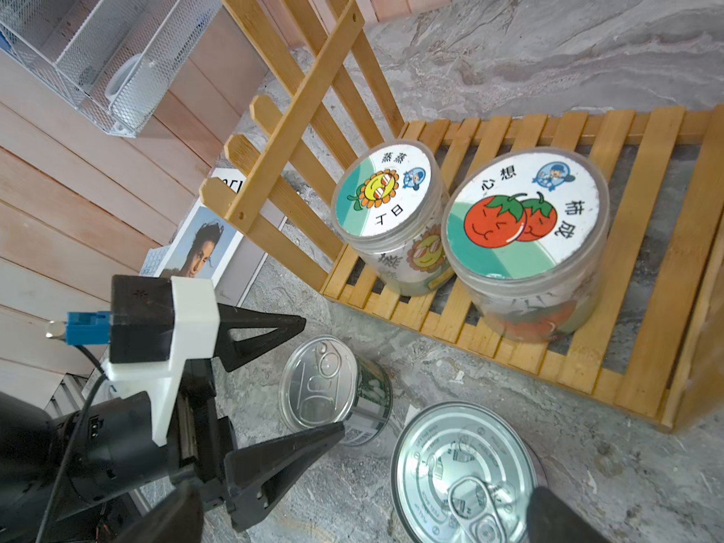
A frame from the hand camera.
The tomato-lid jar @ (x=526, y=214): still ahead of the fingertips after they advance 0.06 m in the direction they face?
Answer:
Yes.
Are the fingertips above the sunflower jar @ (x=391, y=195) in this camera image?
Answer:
No.
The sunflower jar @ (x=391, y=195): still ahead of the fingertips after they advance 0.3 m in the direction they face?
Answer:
No.
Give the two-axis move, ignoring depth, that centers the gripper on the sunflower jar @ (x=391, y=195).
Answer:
0.018 m right / 0.044 m up.
